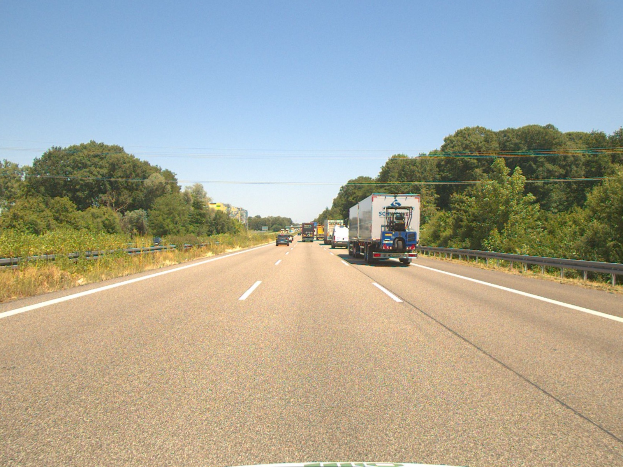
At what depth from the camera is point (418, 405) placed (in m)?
5.72

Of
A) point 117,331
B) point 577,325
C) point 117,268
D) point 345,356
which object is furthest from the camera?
point 117,268

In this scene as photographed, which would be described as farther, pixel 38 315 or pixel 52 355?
pixel 38 315

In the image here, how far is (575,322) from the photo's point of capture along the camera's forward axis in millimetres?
11227

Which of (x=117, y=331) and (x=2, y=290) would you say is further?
(x=2, y=290)

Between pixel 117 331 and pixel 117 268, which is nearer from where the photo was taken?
pixel 117 331

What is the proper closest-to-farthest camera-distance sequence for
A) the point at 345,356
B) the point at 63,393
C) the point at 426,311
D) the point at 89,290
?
the point at 63,393
the point at 345,356
the point at 426,311
the point at 89,290

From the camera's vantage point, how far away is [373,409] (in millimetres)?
5480

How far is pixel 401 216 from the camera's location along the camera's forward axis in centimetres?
3074

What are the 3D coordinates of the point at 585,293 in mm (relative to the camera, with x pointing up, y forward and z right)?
(-1590, 17466, 7660)

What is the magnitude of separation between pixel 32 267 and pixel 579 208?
87.0 feet

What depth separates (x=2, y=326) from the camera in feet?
33.4

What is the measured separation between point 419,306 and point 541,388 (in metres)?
7.22

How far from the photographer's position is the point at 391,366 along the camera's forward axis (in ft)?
24.1

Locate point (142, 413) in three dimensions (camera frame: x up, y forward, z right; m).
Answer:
(-1.46, 5.40, -1.45)

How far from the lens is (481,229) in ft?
150

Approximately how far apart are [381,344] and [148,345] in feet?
10.6

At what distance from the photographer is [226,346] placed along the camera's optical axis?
8570 millimetres

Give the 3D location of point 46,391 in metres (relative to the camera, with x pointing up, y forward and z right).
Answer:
(-1.44, 6.06, -2.53)

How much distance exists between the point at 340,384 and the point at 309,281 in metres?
13.8

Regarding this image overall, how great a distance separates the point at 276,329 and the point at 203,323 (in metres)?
1.44

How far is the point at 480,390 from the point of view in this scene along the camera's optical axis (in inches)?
247

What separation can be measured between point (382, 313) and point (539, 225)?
2757 cm
